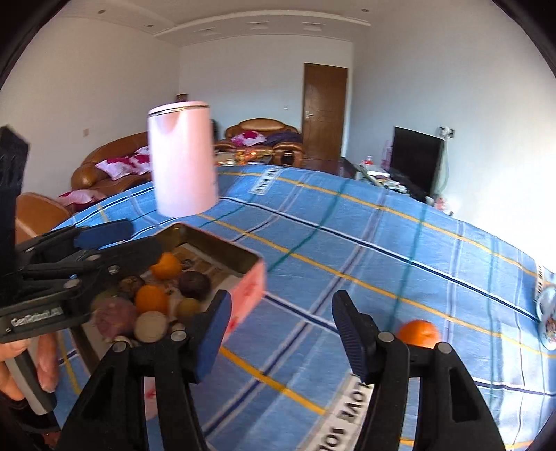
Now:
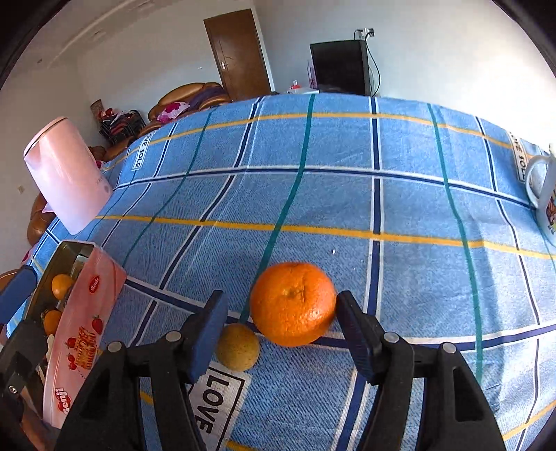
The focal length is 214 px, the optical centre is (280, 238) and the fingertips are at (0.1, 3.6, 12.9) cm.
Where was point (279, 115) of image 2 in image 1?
[401, 213]
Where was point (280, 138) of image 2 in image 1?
[399, 232]
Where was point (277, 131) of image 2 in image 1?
[398, 226]
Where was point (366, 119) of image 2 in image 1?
[454, 238]
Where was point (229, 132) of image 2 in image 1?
[360, 208]
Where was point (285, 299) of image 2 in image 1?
[425, 337]
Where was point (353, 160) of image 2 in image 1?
[442, 266]
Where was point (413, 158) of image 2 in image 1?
[474, 274]
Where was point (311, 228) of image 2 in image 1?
[418, 304]
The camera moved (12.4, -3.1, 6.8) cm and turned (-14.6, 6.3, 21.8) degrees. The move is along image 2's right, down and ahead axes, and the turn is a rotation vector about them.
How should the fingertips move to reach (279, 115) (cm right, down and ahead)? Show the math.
Same point in image 1: (401, 213)
Lens distortion: too large to triangulate
Depth by eye ≈ 23.5 cm
Right of the camera ≈ -0.2 cm
Down from the camera ≈ -15.5 cm
Offset = (right, down, depth) − fingertips = (-0.2, -15.5, 23.5) − (0.1, 3.6, 12.9) = (-0.3, -19.1, 10.6) cm
Between the fingers? no
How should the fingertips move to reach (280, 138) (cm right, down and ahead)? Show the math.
Same point in image 1: (399, 232)
Lens distortion: too large to triangulate
Depth by eye ≈ 22.8 cm
Right of the camera ≈ 0.0 cm
Down from the camera ≈ -11.6 cm
Offset = (right, down, depth) − fingertips = (0.0, -11.6, 22.8) − (0.1, 3.6, 12.9) = (-0.1, -15.2, 9.9) cm
Between the fingers? no
